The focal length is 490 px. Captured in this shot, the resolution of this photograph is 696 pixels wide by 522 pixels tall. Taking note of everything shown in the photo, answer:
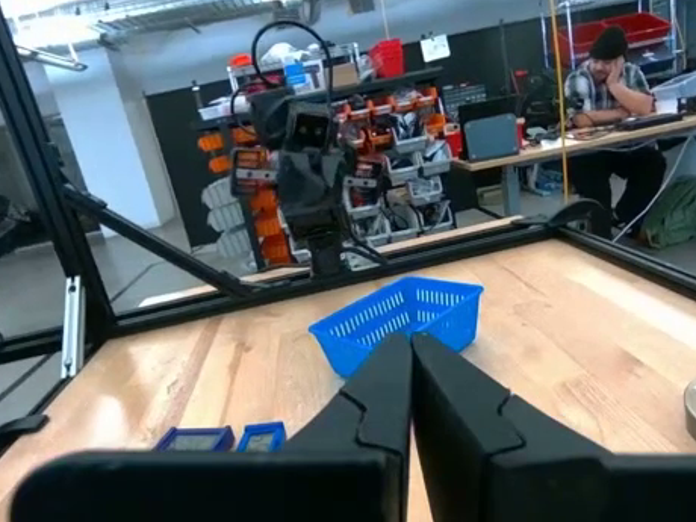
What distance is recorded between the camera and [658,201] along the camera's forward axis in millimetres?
2605

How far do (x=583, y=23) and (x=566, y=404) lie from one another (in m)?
4.150

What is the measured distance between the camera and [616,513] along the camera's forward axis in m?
0.035

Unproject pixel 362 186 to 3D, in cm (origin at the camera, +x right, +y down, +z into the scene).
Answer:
(1.8, -9.2, 61.3)

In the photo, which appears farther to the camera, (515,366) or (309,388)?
(309,388)

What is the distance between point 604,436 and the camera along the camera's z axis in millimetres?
337

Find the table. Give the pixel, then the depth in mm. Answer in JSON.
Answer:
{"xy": [675, 127], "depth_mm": 2129}

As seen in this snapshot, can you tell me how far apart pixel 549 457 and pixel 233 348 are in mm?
595

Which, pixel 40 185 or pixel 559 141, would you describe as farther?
pixel 559 141

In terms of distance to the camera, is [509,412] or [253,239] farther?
[253,239]

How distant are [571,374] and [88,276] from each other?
2.134 feet

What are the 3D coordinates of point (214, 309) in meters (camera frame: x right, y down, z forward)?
(-0.203, 0.074, 0.751)

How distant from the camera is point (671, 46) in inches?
139.43

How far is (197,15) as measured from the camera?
13.585 ft

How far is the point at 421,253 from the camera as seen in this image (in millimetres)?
796

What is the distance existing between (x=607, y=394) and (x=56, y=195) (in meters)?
0.709

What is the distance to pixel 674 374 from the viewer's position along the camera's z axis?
15.19 inches

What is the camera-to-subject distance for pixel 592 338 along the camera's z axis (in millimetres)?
464
